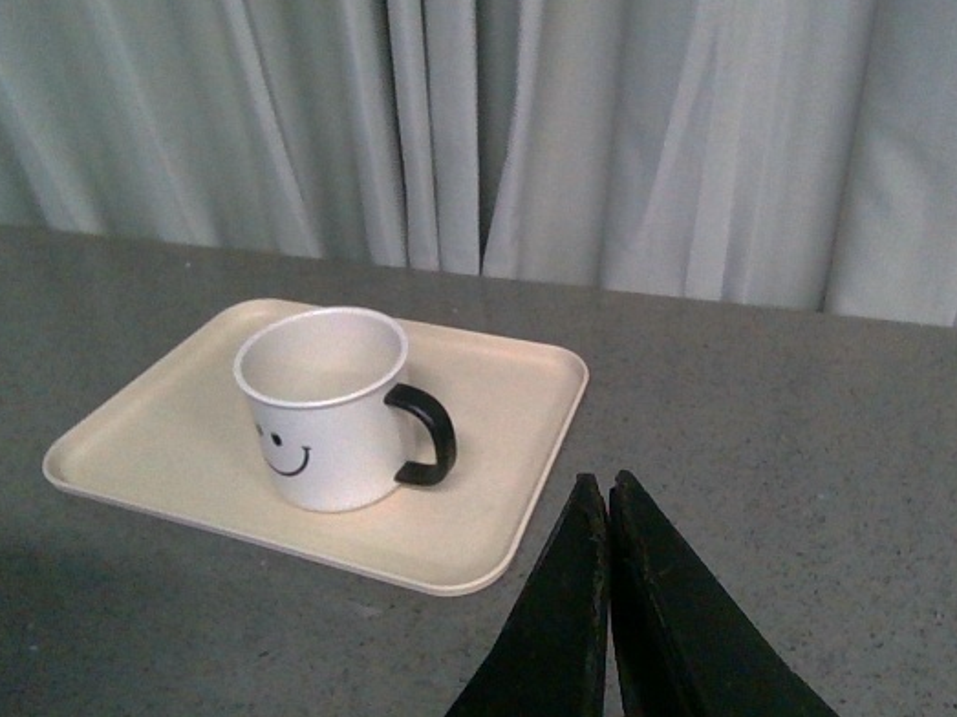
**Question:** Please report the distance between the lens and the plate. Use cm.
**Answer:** 47.9 cm.

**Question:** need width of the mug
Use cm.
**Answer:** 7.9 cm.

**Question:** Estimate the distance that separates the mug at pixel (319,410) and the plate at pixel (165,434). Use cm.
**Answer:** 18.2 cm.

